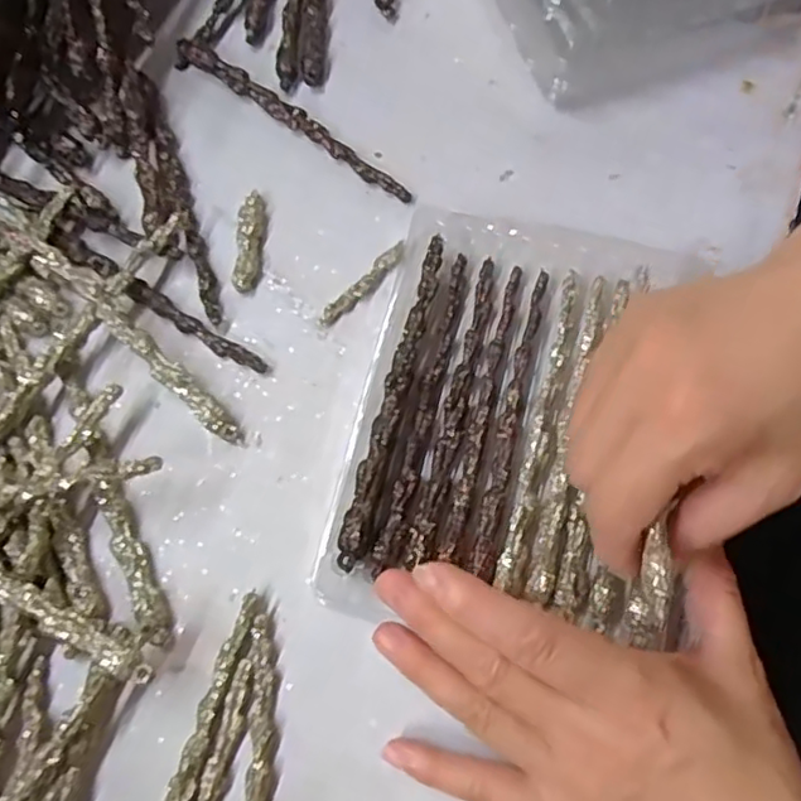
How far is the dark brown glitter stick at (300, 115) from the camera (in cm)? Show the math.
Endpoints: (177, 46), (412, 195)
True size ≈ 14.2 cm
Apparent size = √((412 − 177)² + (195 − 46)²) = 278 px
Focal length ≈ 730 px
Depth = focal length × true size / apparent size = 730 × 14.2 / 278 = 37.3 cm
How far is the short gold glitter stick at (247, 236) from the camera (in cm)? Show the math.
Endpoints: (255, 190), (245, 294)
True size ≈ 5.0 cm
Apparent size = √((255 − 245)² + (294 − 190)²) = 104 px
Depth = focal length × true size / apparent size = 730 × 5.0 / 104 = 35.1 cm
